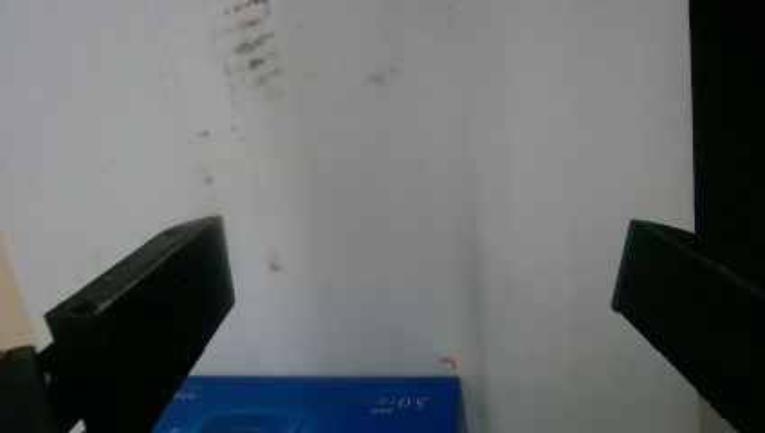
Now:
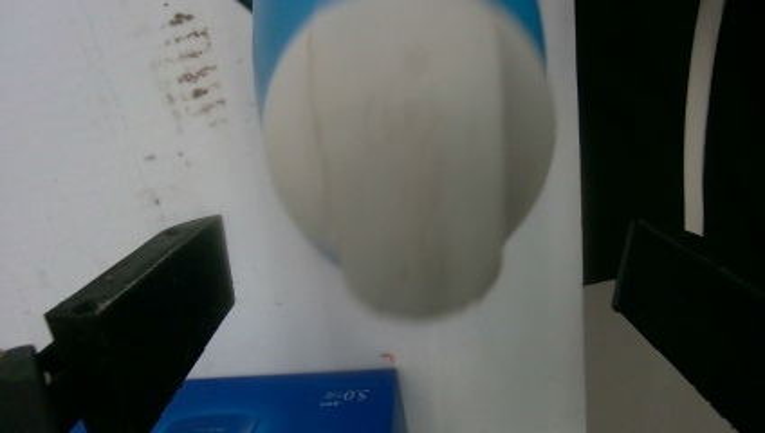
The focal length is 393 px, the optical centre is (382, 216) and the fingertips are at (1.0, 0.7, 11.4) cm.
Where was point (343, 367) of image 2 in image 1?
[399, 371]
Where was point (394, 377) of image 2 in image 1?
[457, 387]
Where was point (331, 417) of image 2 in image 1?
[383, 425]
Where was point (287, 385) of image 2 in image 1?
[335, 388]
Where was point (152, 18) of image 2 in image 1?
out of view
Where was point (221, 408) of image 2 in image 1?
[261, 408]
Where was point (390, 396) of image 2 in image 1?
[454, 407]
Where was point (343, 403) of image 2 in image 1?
[398, 410]
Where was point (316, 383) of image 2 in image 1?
[368, 387]
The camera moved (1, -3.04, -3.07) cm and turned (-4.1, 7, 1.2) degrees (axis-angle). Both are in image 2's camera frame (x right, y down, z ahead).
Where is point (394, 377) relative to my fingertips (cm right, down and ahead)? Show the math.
Same point in image 1: (457, 387)
Lens distortion: small
Corrected for the turn = (457, 387) rotated by (4.1, -7, -1.2) degrees = (410, 351)
Shift in y = 351 - 377 = -26 px
Pixels from centre = 351 - 216 = 135 px
Depth = (focal length * move down - pixels from centre * move ahead) / shift = (393 * (-3.04) - 135 * (-3.07)) / (-26) = (-1194.72 - (-414.45)) / (-26) = -780.27 / (-26) = 30.0 cm
Right of the camera = (x - centre x) * depth / focal length = (394 - 382) * 30.0 / 393 = 0.9 cm
Down from the camera = (y - centre y) * depth / focal length = (377 - 216) * 30.0 / 393 = 12.3 cm
Offset = (right, down, depth) - fingertips = (0.9, 12.3, 30.0) - (1.0, 0.7, 11.4) = (-0.1, 11.6, 18.6) cm
Between the fingers? no
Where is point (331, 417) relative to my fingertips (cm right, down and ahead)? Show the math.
Same point in image 1: (383, 425)
Lens distortion: small
Corrected for the turn = (383, 425) rotated by (4.1, -7, -1.2) degrees = (340, 392)
Shift in y = 392 - 417 = -25 px
Pixels from centre = 392 - 216 = 176 px
Depth = (focal length * move down - pixels from centre * move ahead) / shift = (393 * (-3.04) - 176 * (-3.07)) / (-25) = (-1194.72 - (-540.32)) / (-25) = -654.4 / (-25) = 26.2 cm
Right of the camera ≈ -3.5 cm
Down from the camera ≈ 13.5 cm
Offset = (right, down, depth) - fingertips = (-3.5, 13.5, 26.2) - (1.0, 0.7, 11.4) = (-4.5, 12.8, 14.8) cm
Between the fingers? no
